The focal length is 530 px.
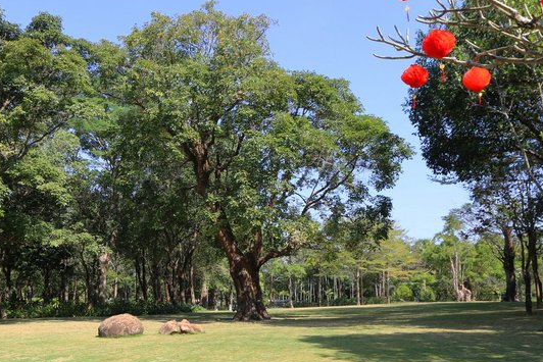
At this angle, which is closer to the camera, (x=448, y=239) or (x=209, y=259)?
(x=209, y=259)

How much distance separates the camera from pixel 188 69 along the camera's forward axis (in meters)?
20.4

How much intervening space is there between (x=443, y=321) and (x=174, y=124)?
41.1ft

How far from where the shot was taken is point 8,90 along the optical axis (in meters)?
21.1

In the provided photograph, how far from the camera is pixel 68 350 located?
11808 mm

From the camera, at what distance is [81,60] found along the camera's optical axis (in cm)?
2145

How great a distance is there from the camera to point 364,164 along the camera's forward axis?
22202mm

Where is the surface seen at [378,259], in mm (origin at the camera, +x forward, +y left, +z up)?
(49951, -9914, -7336)

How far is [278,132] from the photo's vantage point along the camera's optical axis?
2014 cm

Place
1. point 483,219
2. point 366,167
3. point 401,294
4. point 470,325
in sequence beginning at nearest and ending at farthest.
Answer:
point 470,325
point 366,167
point 483,219
point 401,294

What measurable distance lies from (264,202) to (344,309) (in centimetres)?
2121

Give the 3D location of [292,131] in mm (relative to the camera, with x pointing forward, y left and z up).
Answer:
(20014, -770, 1854)

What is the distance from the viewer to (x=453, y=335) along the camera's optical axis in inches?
554

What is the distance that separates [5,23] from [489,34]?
1912cm

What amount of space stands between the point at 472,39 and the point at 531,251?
11179 millimetres

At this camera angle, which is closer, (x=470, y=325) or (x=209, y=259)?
(x=470, y=325)

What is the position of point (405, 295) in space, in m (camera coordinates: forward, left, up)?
(58.04, -14.51, -12.40)

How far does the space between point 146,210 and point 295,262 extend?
39044 millimetres

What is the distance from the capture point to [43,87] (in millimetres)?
20074

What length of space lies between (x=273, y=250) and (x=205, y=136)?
5392mm

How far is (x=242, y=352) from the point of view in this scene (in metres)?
11.0

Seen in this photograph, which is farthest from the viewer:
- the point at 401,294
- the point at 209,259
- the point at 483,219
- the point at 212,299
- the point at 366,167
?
the point at 401,294

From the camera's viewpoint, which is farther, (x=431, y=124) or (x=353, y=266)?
(x=353, y=266)
